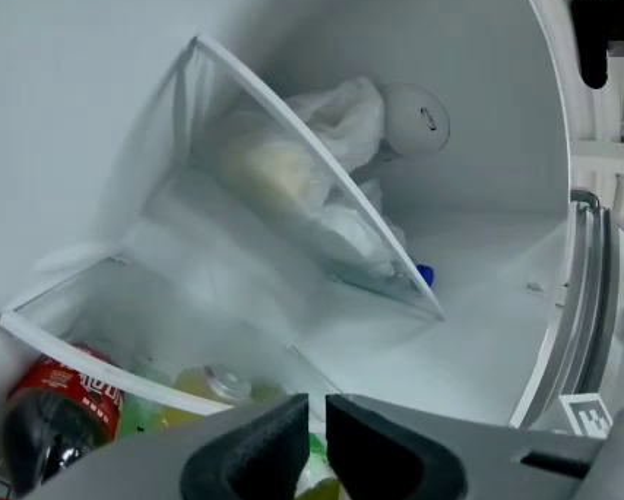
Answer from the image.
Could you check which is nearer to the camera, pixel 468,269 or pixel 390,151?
pixel 468,269
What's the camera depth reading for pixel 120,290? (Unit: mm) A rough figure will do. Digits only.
300
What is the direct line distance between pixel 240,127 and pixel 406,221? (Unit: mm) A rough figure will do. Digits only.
370
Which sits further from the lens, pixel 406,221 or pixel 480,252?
pixel 406,221
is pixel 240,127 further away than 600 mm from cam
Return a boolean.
False
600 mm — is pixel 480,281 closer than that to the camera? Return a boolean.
True
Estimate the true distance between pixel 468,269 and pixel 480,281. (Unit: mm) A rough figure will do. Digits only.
30
